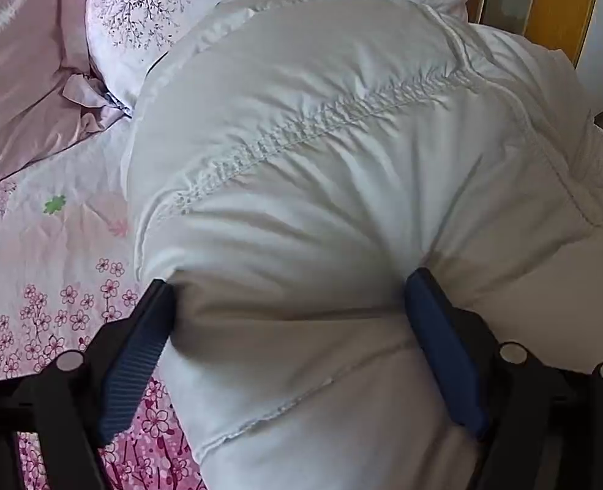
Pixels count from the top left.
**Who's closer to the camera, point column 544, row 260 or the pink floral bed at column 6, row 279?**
Point column 544, row 260.

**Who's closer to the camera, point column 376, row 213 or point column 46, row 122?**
Point column 376, row 213.

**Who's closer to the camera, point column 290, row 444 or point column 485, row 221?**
Point column 290, row 444.

